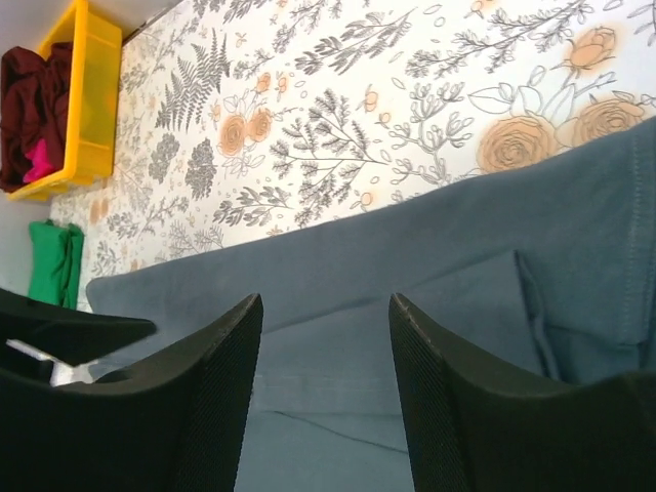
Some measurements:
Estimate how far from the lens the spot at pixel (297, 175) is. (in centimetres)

The spot at pixel (297, 175) sits about 31.8 cm away.

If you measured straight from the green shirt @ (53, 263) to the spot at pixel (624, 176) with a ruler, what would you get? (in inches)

29.0 in or so.

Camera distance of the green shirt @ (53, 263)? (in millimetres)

Its depth is about 638 mm.

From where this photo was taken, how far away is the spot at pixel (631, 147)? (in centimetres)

About 16.0 cm from the camera.

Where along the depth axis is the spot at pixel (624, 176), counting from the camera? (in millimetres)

163 mm or so.

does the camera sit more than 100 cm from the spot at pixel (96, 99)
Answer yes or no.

no

